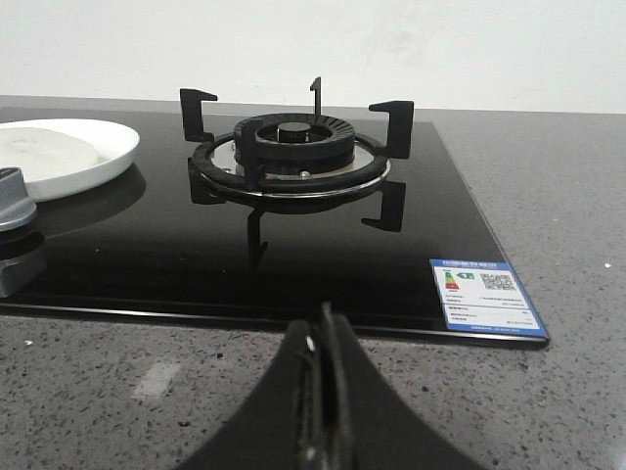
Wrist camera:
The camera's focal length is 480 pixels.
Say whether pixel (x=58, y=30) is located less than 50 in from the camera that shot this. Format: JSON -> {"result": true}
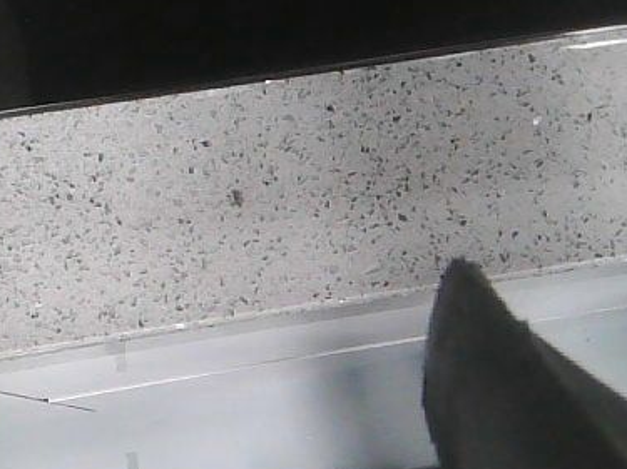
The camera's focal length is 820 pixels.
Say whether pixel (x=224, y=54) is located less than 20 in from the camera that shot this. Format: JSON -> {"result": true}
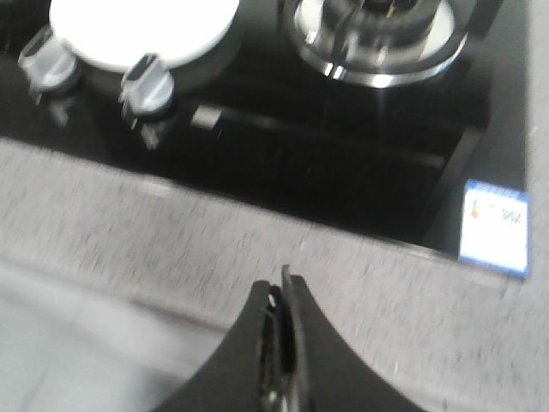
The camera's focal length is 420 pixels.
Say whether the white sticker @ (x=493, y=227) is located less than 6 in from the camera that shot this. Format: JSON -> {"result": false}
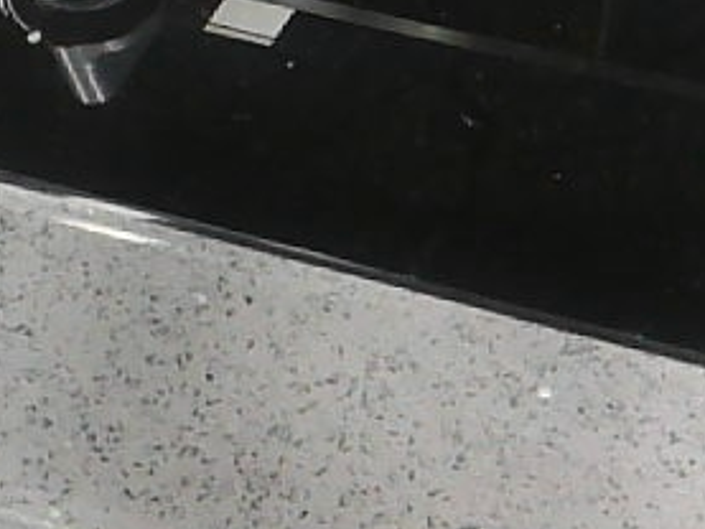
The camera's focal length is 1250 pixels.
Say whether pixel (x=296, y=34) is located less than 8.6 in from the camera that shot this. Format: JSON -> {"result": false}
